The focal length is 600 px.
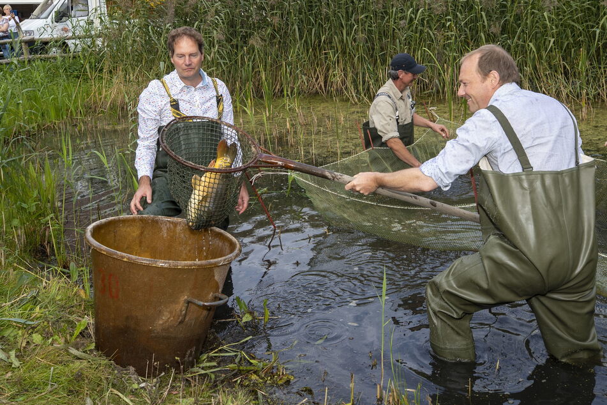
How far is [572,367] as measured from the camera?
3.01 m

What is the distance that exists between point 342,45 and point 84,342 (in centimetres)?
642

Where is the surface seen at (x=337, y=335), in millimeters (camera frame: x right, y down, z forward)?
(201, 775, 3494)

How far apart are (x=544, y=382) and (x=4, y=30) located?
13.2 m

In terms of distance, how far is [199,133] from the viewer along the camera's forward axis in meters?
3.48

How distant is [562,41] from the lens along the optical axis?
7773 mm

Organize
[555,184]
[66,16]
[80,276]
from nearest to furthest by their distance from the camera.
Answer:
[555,184] → [80,276] → [66,16]

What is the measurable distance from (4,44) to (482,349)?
1323 cm

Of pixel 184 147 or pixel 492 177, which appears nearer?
pixel 492 177

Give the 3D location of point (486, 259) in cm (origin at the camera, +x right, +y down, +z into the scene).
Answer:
(85, 26, 280)

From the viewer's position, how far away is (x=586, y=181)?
9.00 feet

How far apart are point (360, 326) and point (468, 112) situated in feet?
15.4

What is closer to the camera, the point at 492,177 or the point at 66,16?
the point at 492,177

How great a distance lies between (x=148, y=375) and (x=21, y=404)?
1.91 feet

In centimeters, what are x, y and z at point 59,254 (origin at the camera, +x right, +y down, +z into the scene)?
(-178, 38, 438)

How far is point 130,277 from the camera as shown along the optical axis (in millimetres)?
2730

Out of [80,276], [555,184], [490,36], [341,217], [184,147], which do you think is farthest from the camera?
[490,36]

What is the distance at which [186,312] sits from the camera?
2.84m

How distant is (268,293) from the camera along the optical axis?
4051 millimetres

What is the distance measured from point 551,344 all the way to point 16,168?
4022 mm

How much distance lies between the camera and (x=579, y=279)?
2.76 meters

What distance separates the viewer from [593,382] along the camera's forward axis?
9.55 ft
